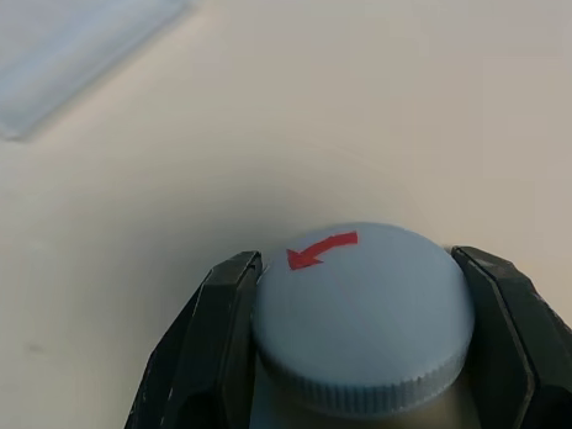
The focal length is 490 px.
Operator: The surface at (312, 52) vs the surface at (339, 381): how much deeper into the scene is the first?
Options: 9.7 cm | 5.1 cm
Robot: 9.7 cm
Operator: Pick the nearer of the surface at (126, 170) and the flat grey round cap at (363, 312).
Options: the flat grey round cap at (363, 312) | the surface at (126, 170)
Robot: the flat grey round cap at (363, 312)
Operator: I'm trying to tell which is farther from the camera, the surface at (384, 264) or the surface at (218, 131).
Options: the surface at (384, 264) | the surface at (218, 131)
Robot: the surface at (218, 131)
